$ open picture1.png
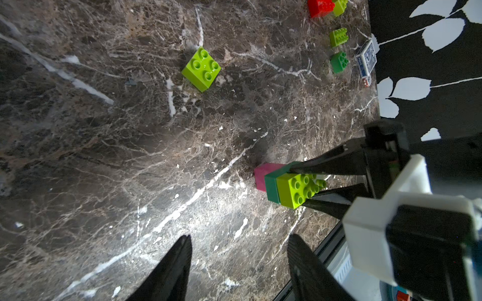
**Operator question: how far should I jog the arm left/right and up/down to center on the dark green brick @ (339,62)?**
23.2 centimetres right / 7.4 centimetres up

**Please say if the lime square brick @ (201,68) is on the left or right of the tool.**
Left

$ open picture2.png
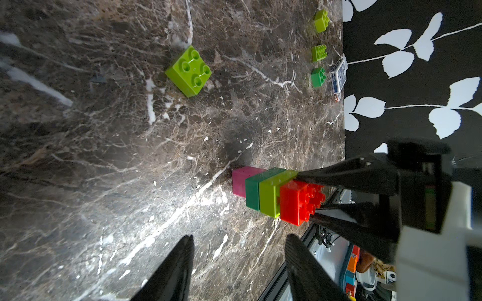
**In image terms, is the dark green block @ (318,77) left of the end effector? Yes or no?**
No

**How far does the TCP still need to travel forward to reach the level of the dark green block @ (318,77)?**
About 36.1 centimetres

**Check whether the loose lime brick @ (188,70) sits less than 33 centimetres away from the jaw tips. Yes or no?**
Yes

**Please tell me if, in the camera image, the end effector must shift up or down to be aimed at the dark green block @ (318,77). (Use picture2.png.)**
Up

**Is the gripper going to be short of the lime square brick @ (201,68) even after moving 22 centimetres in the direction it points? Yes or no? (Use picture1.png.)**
No

